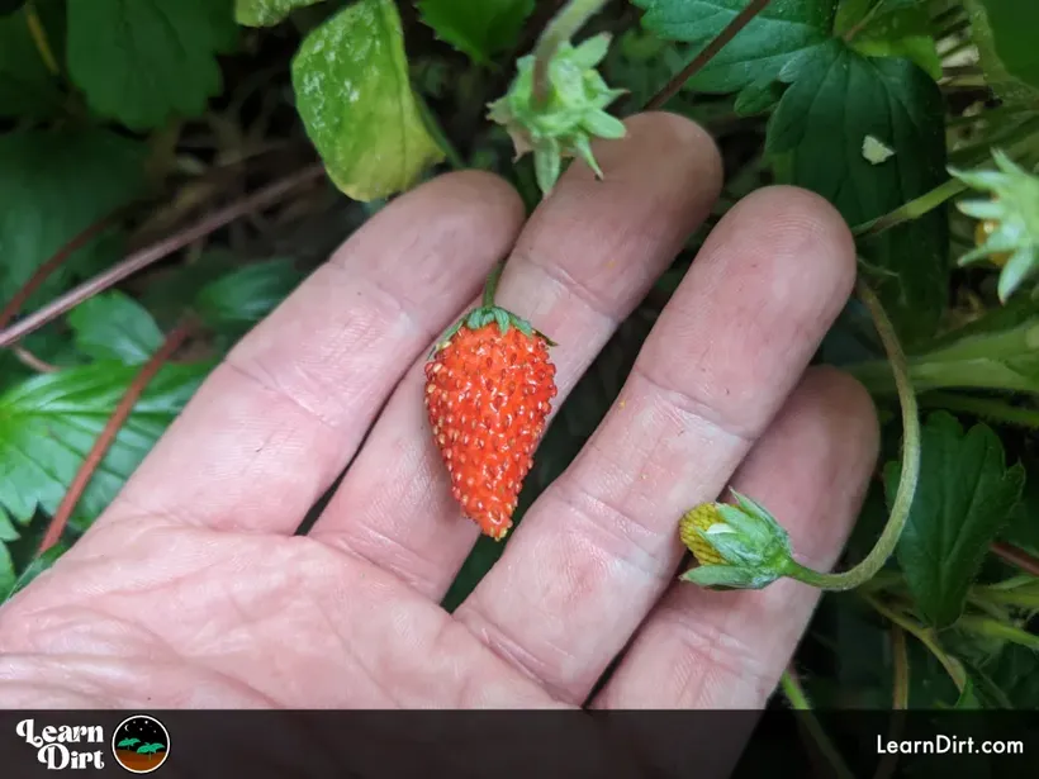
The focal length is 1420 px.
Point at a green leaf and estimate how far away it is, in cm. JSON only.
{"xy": [862, 184], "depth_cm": 19.3}
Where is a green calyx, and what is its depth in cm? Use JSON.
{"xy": [560, 109], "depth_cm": 16.6}
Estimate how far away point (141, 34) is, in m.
0.214
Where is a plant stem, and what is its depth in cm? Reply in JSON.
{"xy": [906, 474], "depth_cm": 18.6}
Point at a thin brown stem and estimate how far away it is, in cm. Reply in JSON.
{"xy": [110, 433], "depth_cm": 21.4}
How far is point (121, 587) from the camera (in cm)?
19.8
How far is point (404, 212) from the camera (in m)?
0.209
